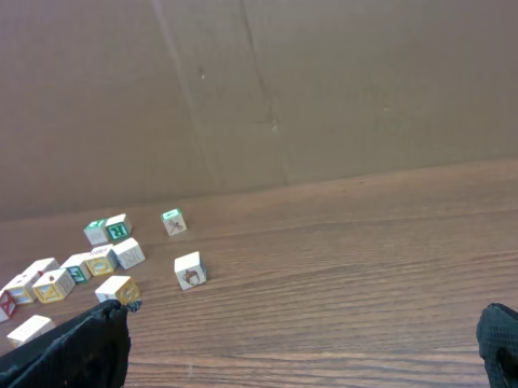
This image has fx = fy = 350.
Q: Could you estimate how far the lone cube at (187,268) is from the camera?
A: About 41.7 cm
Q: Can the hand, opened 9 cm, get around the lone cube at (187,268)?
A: Yes
